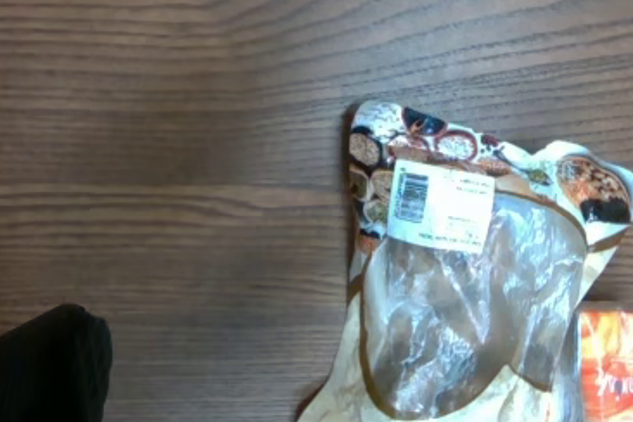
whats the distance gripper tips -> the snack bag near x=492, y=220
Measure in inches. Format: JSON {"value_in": 7.3}
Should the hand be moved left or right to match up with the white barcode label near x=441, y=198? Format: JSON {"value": "right"}
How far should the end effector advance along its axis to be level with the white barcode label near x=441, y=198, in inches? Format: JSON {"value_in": 6.3}
